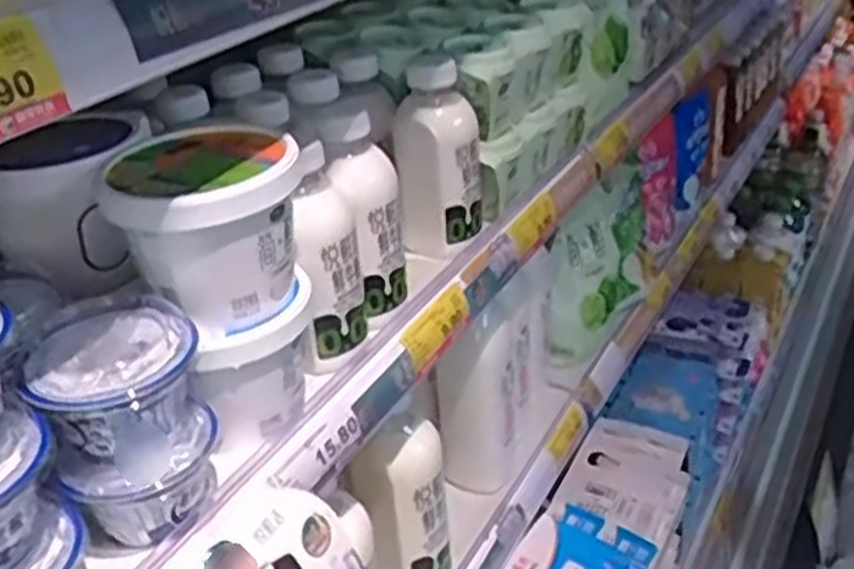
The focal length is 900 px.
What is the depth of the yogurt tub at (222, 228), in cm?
53.9
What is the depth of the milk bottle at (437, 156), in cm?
73.5
